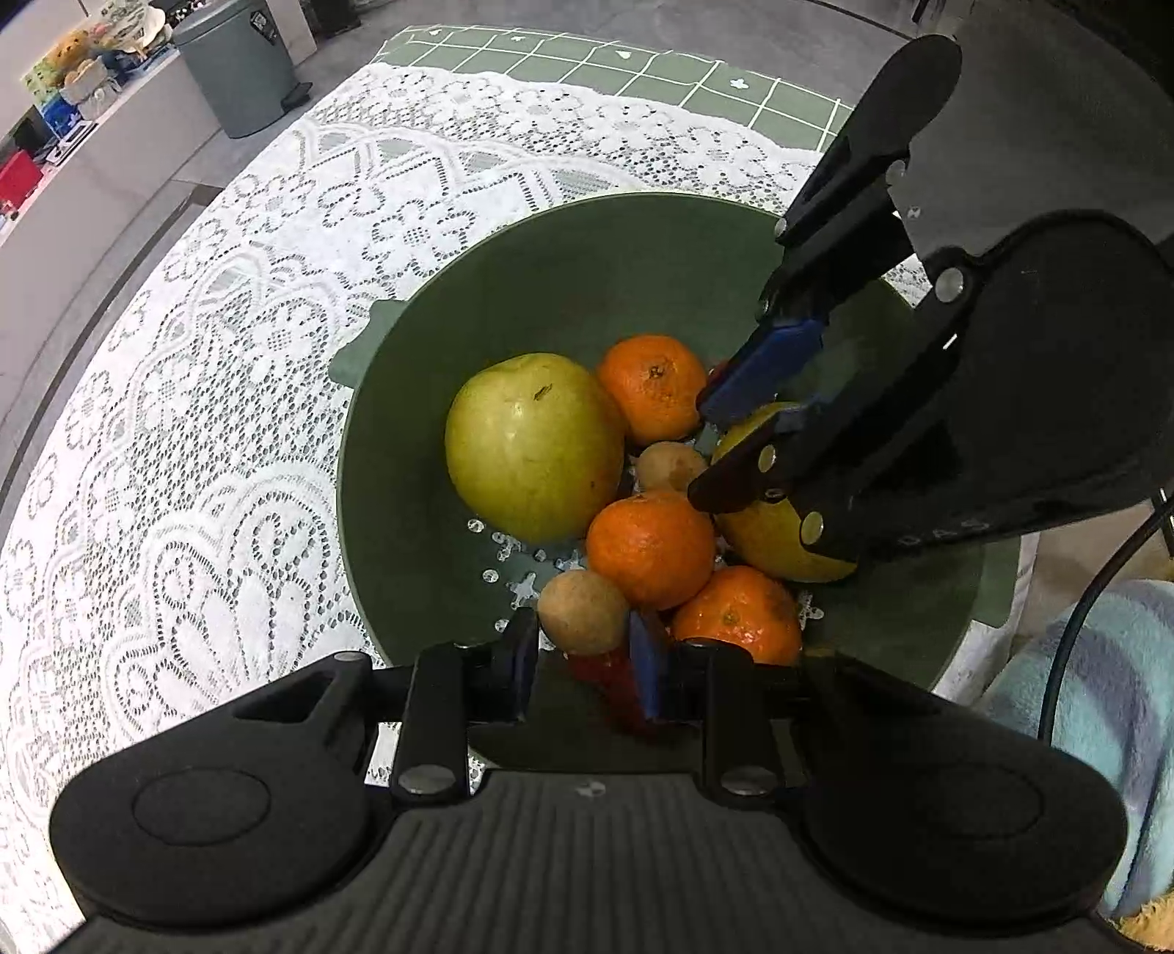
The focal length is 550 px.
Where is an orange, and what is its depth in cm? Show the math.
Location: (650, 541)
Opposite edges: (607, 506), (701, 587)
Apparent size = √((701 - 607)² + (587 - 506)²) = 124 px
Actual size ≈ 4.1 cm
Distance = focal length · actual size / apparent size = 550 · 4.1 / 124 = 18.2 cm
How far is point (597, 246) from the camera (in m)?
0.190
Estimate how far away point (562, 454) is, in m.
0.174
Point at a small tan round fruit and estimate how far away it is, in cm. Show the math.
Location: (580, 607)
Opposite edges: (582, 570), (582, 654)
Apparent size = 654 - 570 = 84 px
Actual size ≈ 2.4 cm
Distance = focal length · actual size / apparent size = 550 · 2.4 / 84 = 15.7 cm
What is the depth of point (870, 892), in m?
0.038
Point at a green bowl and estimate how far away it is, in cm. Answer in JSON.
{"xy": [580, 276], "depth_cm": 19.7}
